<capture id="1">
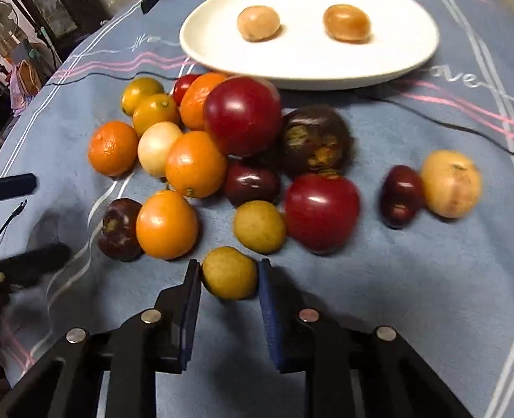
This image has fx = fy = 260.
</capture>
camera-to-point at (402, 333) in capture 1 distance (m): 0.102
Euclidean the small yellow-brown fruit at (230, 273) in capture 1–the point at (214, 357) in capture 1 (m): 0.049
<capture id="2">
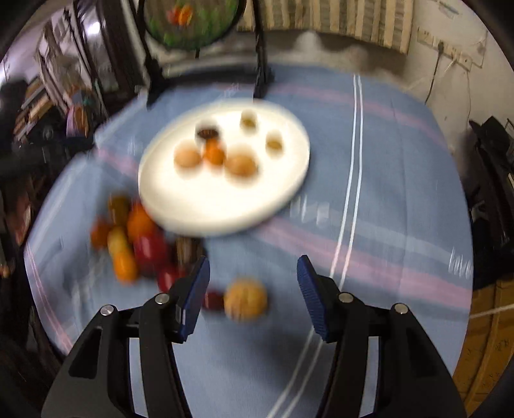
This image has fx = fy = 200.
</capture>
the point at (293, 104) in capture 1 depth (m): 0.174
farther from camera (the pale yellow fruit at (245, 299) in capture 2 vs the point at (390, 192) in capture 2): point at (390, 192) in capture 2
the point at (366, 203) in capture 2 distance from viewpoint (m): 0.220
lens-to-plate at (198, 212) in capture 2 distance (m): 0.247
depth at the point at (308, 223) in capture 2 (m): 0.222
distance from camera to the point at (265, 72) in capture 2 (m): 0.377
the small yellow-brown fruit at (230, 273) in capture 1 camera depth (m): 0.113
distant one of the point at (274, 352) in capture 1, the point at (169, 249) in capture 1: point at (169, 249) in capture 1
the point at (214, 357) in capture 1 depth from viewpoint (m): 0.117
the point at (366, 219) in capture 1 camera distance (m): 0.132
